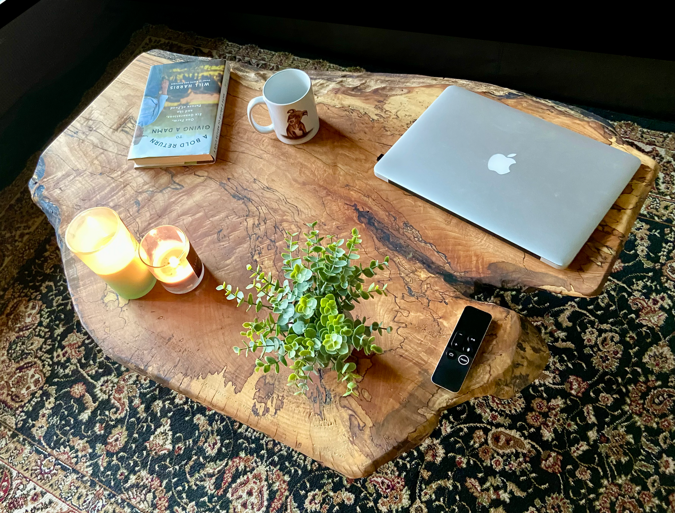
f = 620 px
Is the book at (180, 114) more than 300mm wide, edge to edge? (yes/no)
no

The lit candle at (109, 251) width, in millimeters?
76mm

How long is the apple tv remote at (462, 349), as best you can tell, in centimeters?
11.2cm

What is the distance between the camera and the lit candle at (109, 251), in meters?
0.848m

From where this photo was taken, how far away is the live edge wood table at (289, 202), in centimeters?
95.2cm

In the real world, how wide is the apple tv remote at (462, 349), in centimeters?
4.0cm

